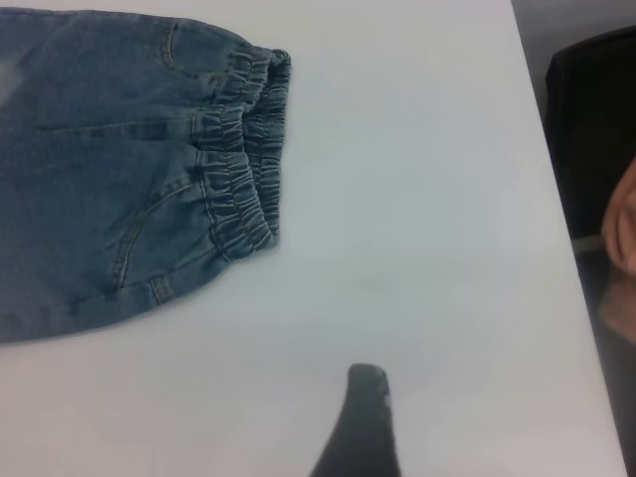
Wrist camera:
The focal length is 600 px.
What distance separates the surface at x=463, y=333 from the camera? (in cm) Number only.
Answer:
45.8
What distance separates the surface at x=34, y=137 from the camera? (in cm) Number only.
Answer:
54.8
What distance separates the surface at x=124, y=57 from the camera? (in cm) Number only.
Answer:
60.8
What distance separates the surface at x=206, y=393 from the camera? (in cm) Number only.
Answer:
43.8
